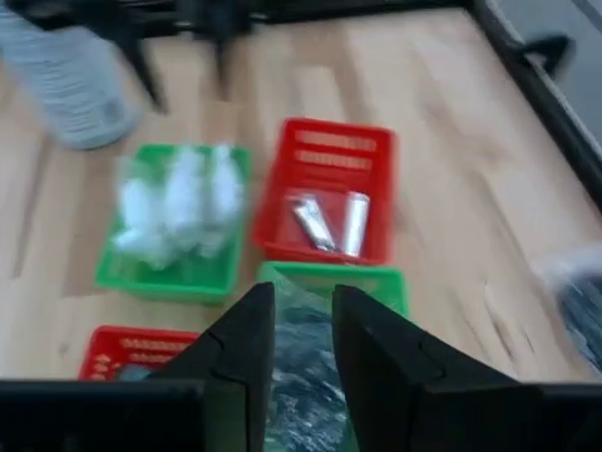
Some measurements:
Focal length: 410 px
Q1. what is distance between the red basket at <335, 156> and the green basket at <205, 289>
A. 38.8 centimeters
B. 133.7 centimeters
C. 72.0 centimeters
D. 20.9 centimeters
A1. D

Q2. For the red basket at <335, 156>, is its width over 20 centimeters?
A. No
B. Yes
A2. A

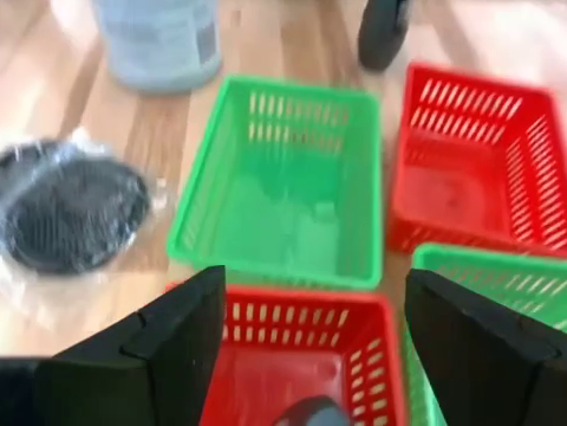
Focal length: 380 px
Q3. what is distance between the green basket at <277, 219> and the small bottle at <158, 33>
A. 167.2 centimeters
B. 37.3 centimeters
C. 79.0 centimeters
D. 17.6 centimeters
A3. D

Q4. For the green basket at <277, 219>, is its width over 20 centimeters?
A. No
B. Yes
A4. A

